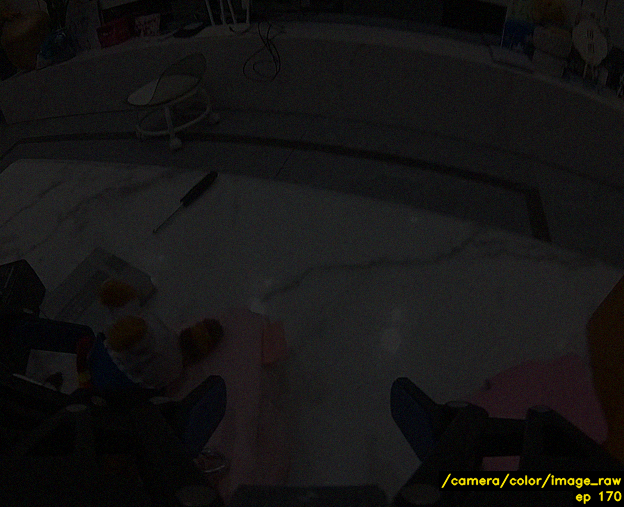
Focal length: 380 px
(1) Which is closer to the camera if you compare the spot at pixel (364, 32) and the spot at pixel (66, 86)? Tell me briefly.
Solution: Should be the spot at pixel (364, 32).
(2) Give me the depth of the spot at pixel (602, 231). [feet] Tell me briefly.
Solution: 3 feet from the camera.
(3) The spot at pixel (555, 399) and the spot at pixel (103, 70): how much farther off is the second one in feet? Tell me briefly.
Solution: Around 4 feet deeper.
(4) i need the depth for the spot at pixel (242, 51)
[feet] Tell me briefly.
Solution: About 4 feet from the camera.
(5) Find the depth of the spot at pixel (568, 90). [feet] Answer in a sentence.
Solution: I'd say 3 feet.
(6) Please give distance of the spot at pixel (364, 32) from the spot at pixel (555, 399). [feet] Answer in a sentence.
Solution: It comes to 4 feet.
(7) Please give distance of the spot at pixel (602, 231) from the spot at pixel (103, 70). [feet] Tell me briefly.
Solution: Approximately 7 feet.
